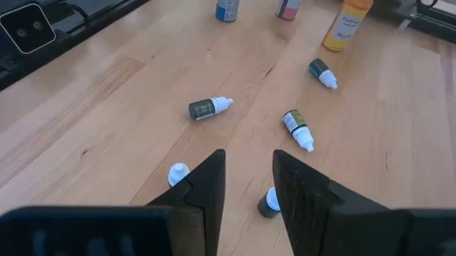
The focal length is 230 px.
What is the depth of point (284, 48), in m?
0.342
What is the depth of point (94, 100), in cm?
24.3
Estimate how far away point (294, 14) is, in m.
0.382
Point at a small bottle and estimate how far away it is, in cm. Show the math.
Position in the image: (293, 120)
Endpoints: (288, 111), (311, 151)
Size in the image = √((311 - 288)² + (151 - 111)²) = 46 px
Actual size ≈ 4.9 cm
Distance from the camera = focal length · actual size / size in the image = 230 · 4.9 / 46 = 24.5 cm
